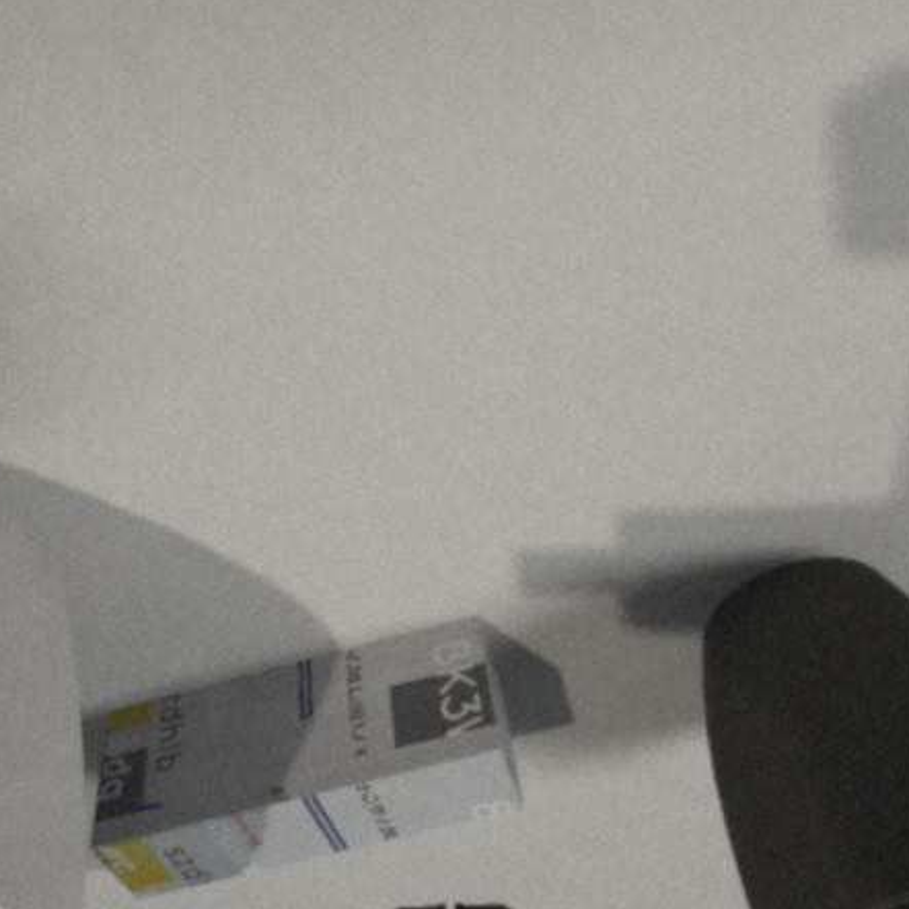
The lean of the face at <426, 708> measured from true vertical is 0 deg.
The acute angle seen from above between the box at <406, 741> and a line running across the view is 14 deg.
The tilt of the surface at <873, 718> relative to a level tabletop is 87 deg.
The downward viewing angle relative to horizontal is 49 deg.
